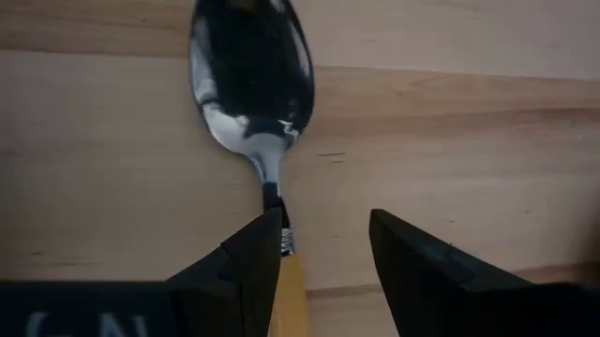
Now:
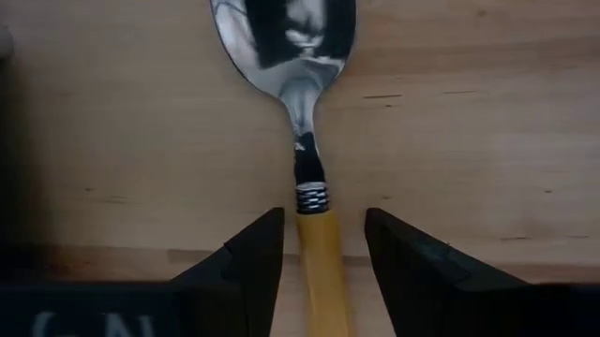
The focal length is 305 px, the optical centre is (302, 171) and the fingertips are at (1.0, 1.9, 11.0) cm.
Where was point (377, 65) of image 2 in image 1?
[326, 130]
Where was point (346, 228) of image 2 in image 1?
[306, 266]
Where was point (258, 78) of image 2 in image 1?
[228, 142]
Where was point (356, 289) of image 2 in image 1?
[317, 318]
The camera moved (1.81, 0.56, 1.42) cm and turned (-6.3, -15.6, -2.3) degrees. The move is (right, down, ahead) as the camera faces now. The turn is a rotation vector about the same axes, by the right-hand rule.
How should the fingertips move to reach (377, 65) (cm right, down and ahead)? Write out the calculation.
Same point in image 1: (326, 130)
Lens distortion: small
Corrected for the turn = (326, 130) rotated by (6.3, 15.6, 2.3) degrees = (418, 94)
Disparity in x = 418 - 377 = 41 px
Pixels from centre = 418 - 302 = 116 px
Depth = (focal length * move right - pixels from centre * move ahead) / disparity = (305 * 1.81 - 116 * 1.42) / 41 = (552.05 - 164.72) / 41 = 387.33 / 41 = 9.4 cm
Right of the camera = (x - centre x) * depth / focal length = (377 - 302) * 9.4 / 305 = 2.3 cm
Down from the camera = (y - centre y) * depth / focal length = (65 - 171) * 9.4 / 305 = -3.3 cm
Offset = (right, down, depth) - fingertips = (2.3, -3.3, 9.4) - (1.0, 1.9, 11.0) = (1.3, -5.2, -1.6) cm
Between the fingers? no
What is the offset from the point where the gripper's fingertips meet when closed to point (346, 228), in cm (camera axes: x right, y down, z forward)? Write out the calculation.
Same point in image 1: (306, 266)
Lens distortion: small
Corrected for the turn = (306, 266) rotated by (6.3, 15.6, 2.3) degrees = (387, 235)
Disparity in x = 387 - 346 = 41 px
Pixels from centre = 387 - 302 = 85 px
Depth = (focal length * move right - pixels from centre * move ahead) / disparity = (305 * 1.81 - 85 * 1.42) / 41 = (552.05 - 120.7) / 41 = 431.35 / 41 = 10.5 cm
Right of the camera = (x - centre x) * depth / focal length = (346 - 302) * 10.5 / 305 = 1.5 cm
Down from the camera = (y - centre y) * depth / focal length = (228 - 171) * 10.5 / 305 = 2.0 cm
Offset = (right, down, depth) - fingertips = (1.5, 2.0, 10.5) - (1.0, 1.9, 11.0) = (0.5, 0.1, -0.5) cm
Between the fingers? yes
